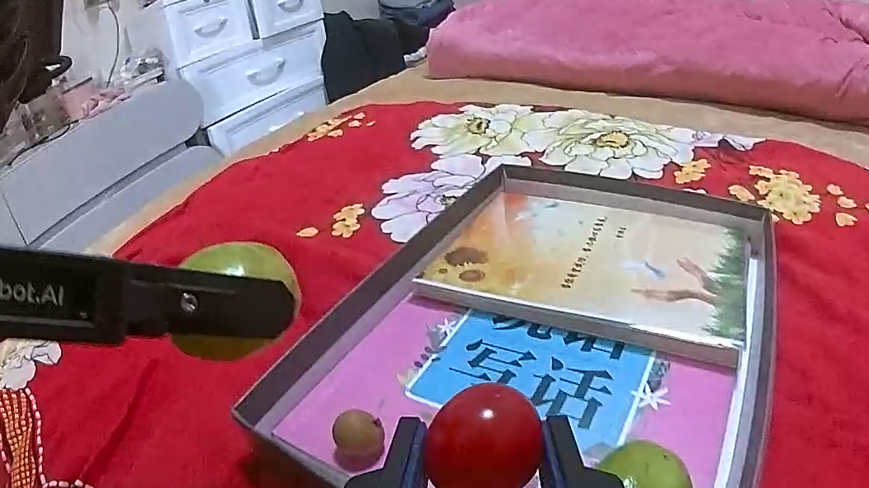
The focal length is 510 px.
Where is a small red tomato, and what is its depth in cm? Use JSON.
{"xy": [483, 454], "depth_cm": 10.4}
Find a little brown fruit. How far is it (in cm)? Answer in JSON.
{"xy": [355, 434], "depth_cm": 21.9}
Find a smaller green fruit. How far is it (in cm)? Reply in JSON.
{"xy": [649, 487], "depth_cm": 16.5}
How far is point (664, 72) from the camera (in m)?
0.63
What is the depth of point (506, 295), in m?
0.30
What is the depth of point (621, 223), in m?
0.36
